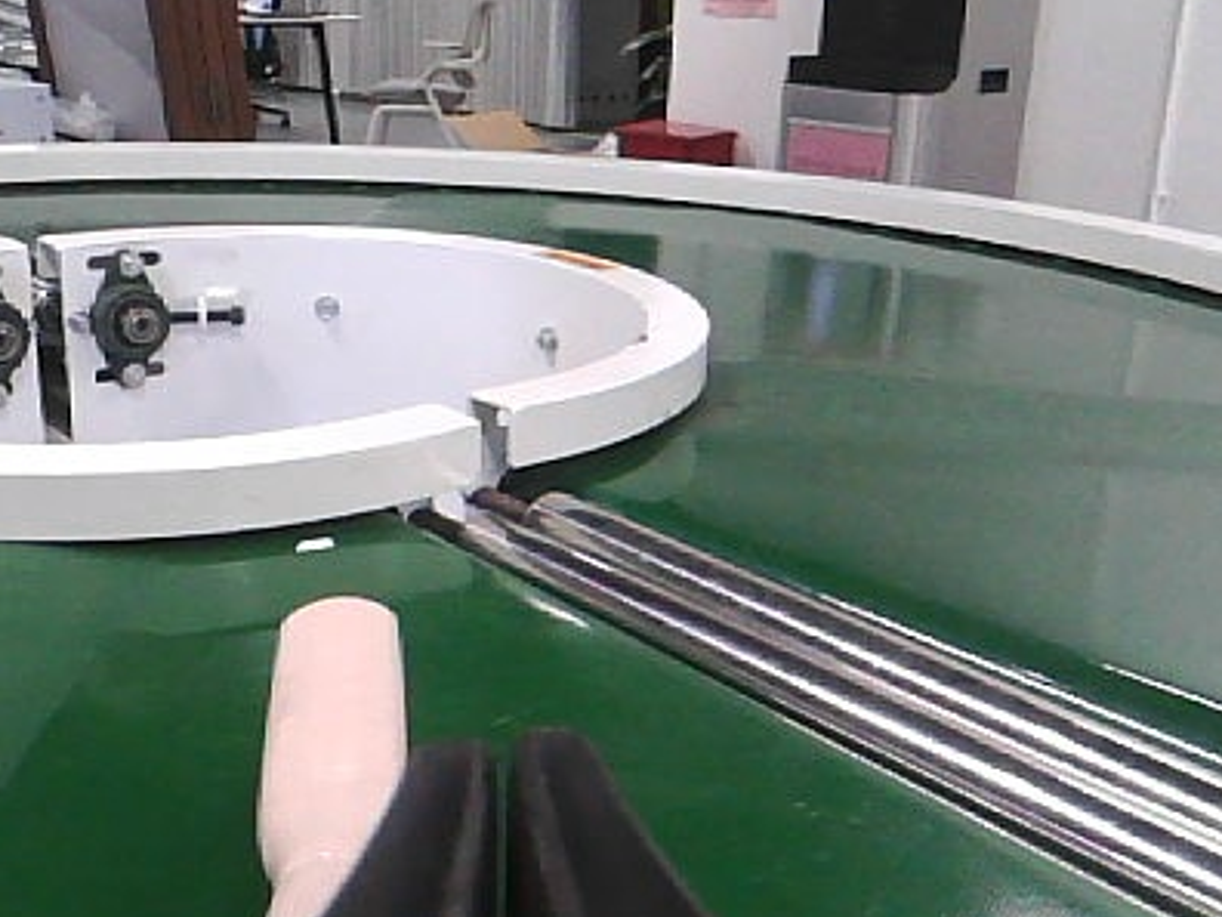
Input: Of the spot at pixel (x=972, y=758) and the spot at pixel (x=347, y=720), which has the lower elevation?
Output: the spot at pixel (x=972, y=758)
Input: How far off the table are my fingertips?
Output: approx. 19.1 cm
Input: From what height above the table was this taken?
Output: approx. 25.9 cm
